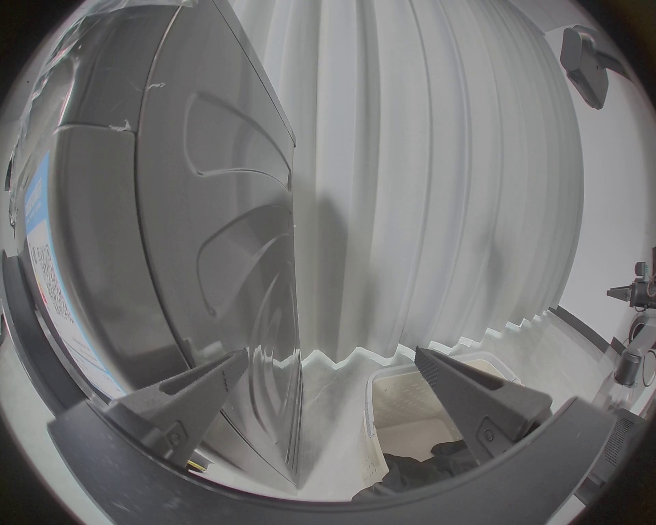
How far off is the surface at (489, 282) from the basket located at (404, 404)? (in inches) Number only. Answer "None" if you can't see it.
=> 29.0
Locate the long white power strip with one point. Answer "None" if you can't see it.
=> None
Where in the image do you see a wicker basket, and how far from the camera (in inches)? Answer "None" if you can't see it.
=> None
